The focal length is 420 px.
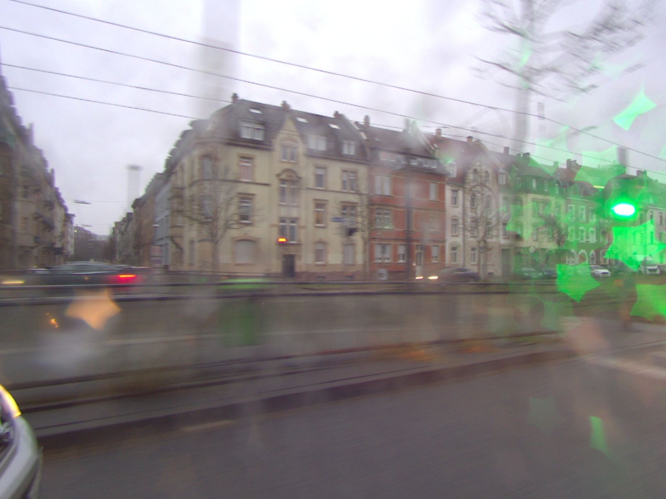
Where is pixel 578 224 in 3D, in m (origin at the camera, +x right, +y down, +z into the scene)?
(37.69, -3.70, 63.84)

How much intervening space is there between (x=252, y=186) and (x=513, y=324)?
110 ft

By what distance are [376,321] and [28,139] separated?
63090 millimetres

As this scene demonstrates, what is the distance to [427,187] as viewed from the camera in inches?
1922

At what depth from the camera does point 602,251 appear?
67086 millimetres

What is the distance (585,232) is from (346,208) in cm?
5934

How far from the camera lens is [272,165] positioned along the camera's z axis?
39182mm

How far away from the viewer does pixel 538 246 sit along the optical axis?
58524 millimetres

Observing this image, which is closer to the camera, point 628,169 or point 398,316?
point 398,316

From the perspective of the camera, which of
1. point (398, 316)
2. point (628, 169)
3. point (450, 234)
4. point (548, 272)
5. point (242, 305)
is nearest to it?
point (242, 305)

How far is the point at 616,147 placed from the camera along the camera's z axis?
359 inches

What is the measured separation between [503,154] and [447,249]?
142 feet

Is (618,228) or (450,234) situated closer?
(618,228)

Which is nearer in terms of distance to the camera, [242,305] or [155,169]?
[242,305]

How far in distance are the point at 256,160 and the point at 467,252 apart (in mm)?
28037

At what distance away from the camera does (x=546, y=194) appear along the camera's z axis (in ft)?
195

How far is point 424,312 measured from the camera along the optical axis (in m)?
5.80

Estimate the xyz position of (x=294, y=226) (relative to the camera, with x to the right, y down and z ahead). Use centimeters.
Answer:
(-368, -207, 4026)

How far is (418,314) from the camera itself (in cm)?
573

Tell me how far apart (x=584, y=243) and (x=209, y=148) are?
237ft

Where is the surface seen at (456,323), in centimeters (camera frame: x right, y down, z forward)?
(184, 106, 626)

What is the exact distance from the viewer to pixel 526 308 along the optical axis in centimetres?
751

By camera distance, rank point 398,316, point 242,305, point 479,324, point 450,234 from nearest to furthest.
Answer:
point 242,305 → point 398,316 → point 479,324 → point 450,234
